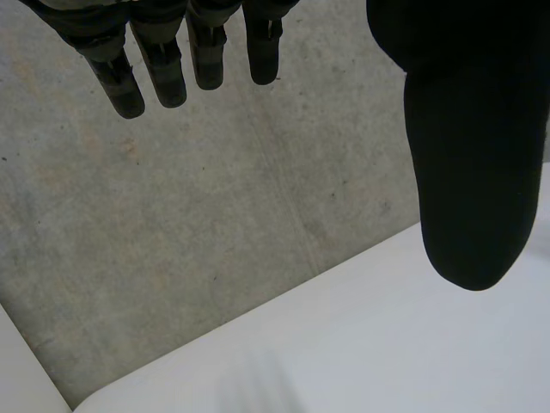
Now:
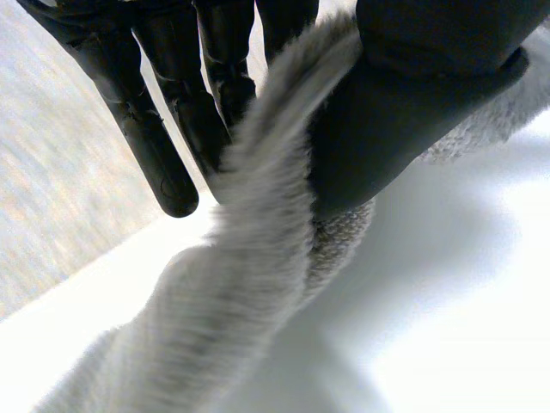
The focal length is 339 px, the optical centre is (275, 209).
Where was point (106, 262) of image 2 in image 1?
[220, 336]
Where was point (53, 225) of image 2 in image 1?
[183, 296]
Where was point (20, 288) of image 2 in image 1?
[149, 345]
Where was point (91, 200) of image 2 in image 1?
[215, 278]
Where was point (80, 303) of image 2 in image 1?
[200, 377]
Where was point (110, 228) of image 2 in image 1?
[225, 303]
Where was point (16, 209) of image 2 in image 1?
[159, 280]
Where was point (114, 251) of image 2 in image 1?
[226, 325]
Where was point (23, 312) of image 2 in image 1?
[149, 367]
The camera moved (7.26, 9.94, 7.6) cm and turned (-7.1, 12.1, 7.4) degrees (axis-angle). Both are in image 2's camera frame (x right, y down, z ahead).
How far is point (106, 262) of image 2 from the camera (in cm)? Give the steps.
Match in image 1: (220, 336)
Lens distortion: small
With the camera's turn undone = (220, 336) rotated by (7.1, -12.1, -7.4) degrees = (162, 306)
Disparity in x = 162 - 106 = 56 px
Pixels from centre = 162 - 275 = -113 px
Depth = (focal length * move right - pixels from centre * move ahead) / disparity = (339 * 7.26 - (-113) * 7.6) / 56 = (2461.14 - (-858.8)) / 56 = 3319.94 / 56 = 59.3 cm
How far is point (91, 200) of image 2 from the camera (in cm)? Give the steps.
Match in image 1: (215, 278)
Lens distortion: small
With the camera's turn undone = (215, 278) rotated by (7.1, -12.1, -7.4) degrees = (147, 250)
Disparity in x = 147 - 91 = 56 px
Pixels from centre = 147 - 275 = -128 px
Depth = (focal length * move right - pixels from centre * move ahead) / disparity = (339 * 7.26 - (-128) * 7.6) / 56 = (2461.14 - (-972.8)) / 56 = 3433.94 / 56 = 61.3 cm
